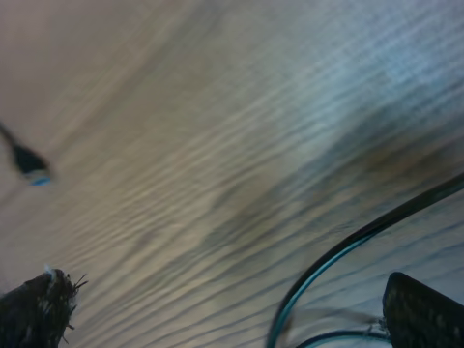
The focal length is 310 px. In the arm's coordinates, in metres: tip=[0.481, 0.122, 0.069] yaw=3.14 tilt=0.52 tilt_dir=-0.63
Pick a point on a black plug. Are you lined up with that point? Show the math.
Black plug: at (33, 165)
Spot straight below the gripper: (296, 221)
Offset right in the picture ≈ -0.223 m
Offset up in the picture ≈ 0.018 m
Picture right, in the arm's axes = (cos(yaw), sin(yaw)) = (cos(3.14), sin(3.14)) = (-1.000, 0.002)
Picture up, in the arm's axes = (-sin(yaw), cos(yaw)) = (-0.002, -1.000)
Move = offset right * picture right + offset up * picture up = -0.223 * (-1.000, 0.002) + 0.018 * (-0.002, -1.000) = (0.223, -0.018) m
Goal = tip + move = (0.481, 0.122) + (0.223, -0.018) = (0.704, 0.104) m
Length of the move = sqrt(0.223^2 + (-0.018)^2) = 0.224 m
Lined up (within 0.02 m)? 0.224 >= 0.02, so no
